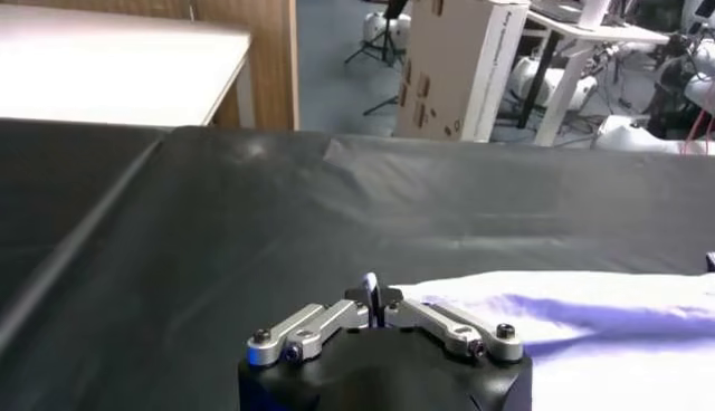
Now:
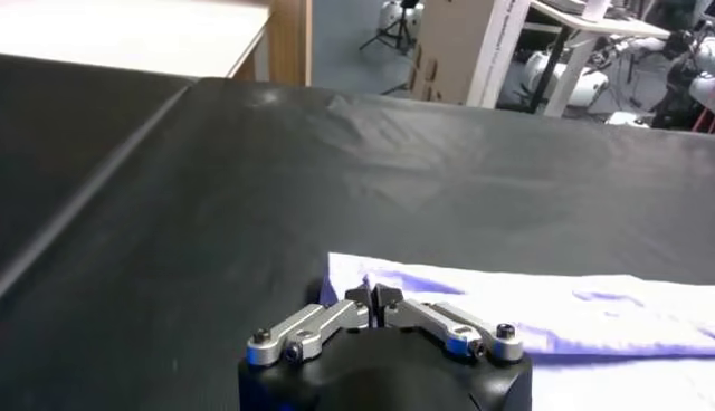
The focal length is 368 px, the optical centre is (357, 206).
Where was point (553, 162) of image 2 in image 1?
[591, 210]
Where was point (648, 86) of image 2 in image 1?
[635, 86]
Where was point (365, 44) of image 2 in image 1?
[350, 57]
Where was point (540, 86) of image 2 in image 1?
[531, 93]
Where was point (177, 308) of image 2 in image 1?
out of view
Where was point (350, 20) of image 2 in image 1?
[333, 34]
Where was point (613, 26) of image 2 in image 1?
[611, 33]
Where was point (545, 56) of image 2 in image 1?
[533, 61]
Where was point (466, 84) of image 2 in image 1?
[463, 101]
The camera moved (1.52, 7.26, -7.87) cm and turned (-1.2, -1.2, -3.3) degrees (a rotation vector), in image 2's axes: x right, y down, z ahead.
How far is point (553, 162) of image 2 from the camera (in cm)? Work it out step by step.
In image 1: (591, 210)
Lens distortion: small
With the camera's turn undone = (591, 210) rotated by (1.2, 1.2, 3.3) degrees = (601, 216)
Shift in y = 216 − 162 = 54 px
Pixels from centre = 216 − 206 = 10 px
Depth = (focal length × move down − pixels from centre × move ahead) ÷ shift = (368 × 7.26 − 10 × (-7.87)) ÷ 54 = (2671.68 − (-78.7)) ÷ 54 = 2750.38 ÷ 54 = 50.9 cm
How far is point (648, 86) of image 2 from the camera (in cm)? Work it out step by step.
In image 1: (635, 86)
Lens distortion: small
With the camera's turn undone = (635, 86) rotated by (1.2, 1.2, 3.3) degrees = (656, 92)
Shift in x = 656 − 648 = 8 px, too small to triangulate
Depth ≈ 322.7 cm
